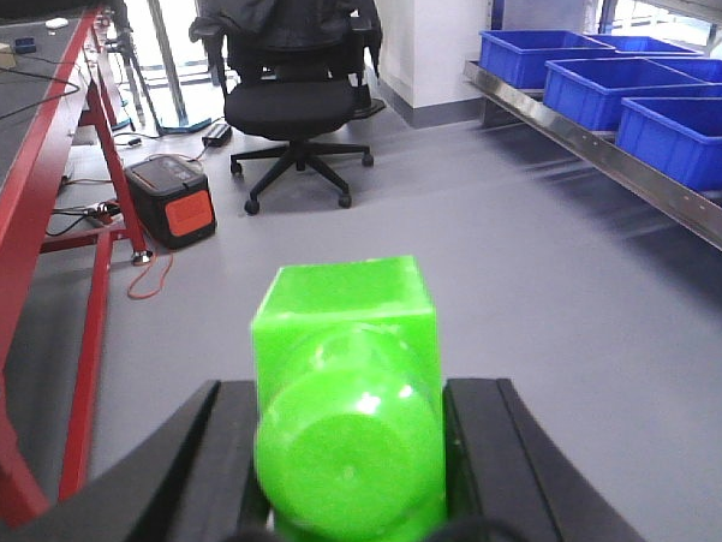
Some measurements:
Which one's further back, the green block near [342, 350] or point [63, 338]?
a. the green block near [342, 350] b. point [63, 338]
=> b
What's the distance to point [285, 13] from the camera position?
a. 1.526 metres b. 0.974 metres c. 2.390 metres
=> c
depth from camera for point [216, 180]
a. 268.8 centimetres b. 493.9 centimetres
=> a
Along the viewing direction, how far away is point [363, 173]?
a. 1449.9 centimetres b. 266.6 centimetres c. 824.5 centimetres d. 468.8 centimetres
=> b
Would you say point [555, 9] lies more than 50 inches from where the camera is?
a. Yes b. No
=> a
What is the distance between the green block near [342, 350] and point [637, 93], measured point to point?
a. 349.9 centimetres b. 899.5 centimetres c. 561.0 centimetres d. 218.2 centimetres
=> d
